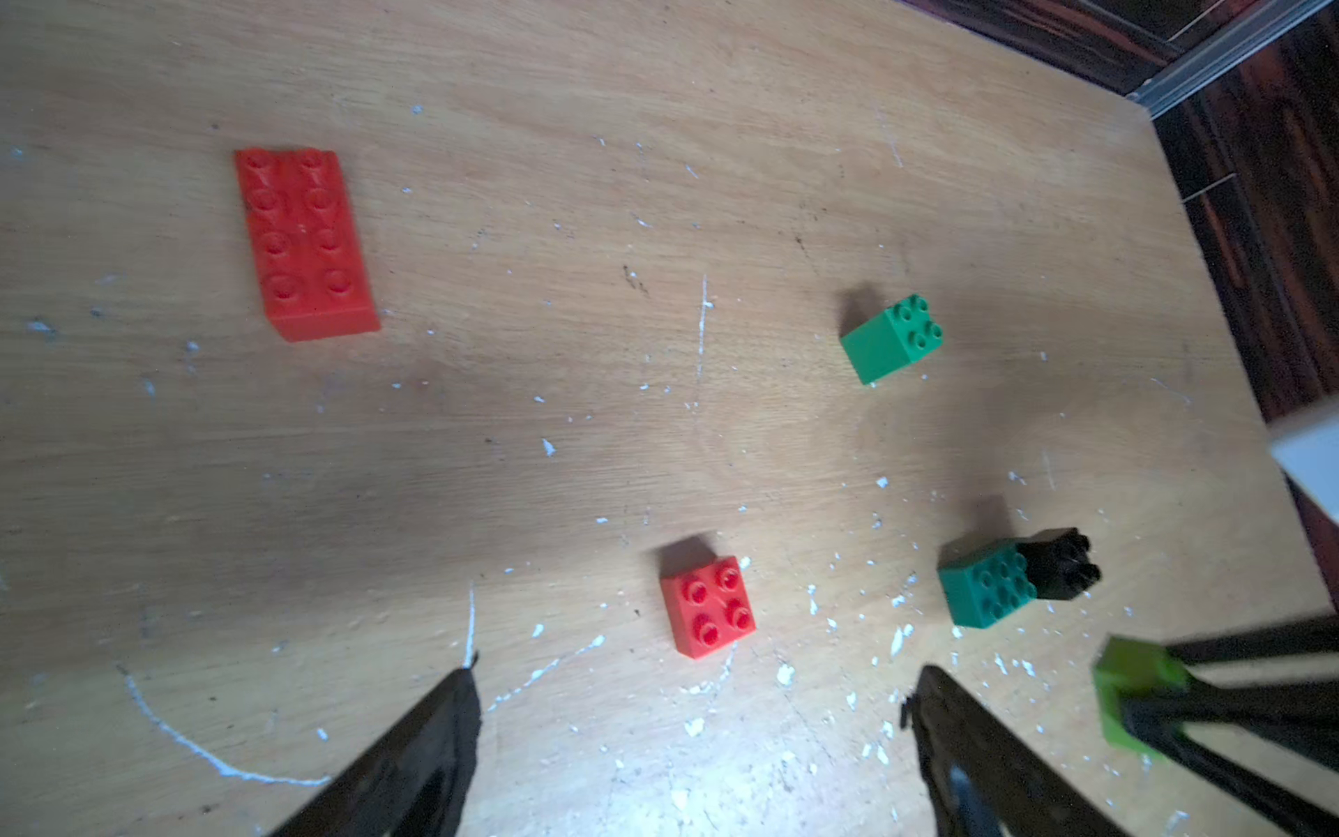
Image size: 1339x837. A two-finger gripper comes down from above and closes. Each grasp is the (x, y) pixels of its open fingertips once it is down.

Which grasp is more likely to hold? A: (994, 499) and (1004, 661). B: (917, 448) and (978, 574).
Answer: A

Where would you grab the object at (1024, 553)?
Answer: [[986, 527], [1020, 624]]

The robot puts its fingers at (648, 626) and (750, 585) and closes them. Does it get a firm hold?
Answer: Yes

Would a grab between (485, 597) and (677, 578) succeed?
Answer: No

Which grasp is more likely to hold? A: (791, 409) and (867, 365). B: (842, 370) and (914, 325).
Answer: B

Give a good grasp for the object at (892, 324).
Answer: [[826, 299], [927, 389]]

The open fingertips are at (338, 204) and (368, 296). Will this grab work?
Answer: No

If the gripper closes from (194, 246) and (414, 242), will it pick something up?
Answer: Yes

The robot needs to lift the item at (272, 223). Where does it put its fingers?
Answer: [[225, 259], [393, 246]]

